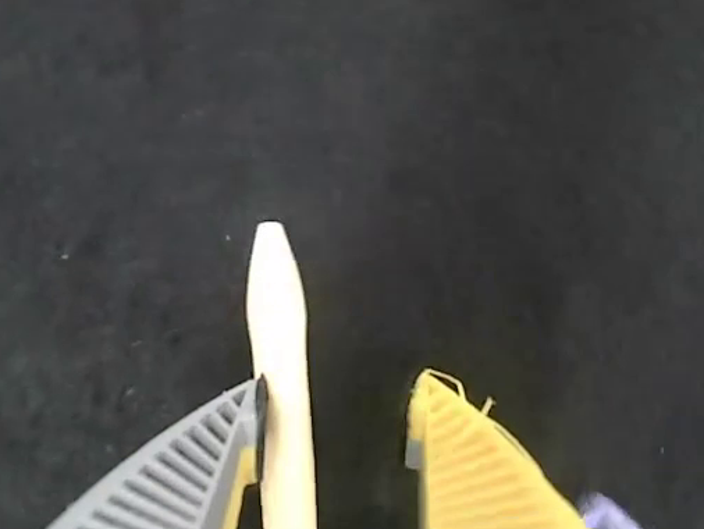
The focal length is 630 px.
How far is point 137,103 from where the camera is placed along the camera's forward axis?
114 mm

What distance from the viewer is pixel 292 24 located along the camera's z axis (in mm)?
120

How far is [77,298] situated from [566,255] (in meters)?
0.109

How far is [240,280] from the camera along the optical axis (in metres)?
0.130

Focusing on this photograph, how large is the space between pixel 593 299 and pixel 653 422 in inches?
1.59

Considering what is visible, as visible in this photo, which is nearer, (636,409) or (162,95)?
(162,95)

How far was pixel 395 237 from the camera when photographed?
13.9 cm

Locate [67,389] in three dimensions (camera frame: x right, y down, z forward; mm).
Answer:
(-57, 25, 123)

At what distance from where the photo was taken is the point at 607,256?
0.514 ft

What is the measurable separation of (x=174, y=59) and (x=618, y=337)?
122 mm

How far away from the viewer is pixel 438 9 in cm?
12.9

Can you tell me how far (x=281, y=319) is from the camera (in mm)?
130

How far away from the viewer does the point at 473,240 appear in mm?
145

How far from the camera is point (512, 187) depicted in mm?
145

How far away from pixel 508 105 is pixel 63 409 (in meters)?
0.113

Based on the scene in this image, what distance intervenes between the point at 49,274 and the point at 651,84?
137 millimetres

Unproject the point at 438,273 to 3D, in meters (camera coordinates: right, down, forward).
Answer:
(0.019, 0.002, 0.144)

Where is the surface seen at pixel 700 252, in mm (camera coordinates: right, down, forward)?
(86, -3, 165)

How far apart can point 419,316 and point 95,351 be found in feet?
0.230
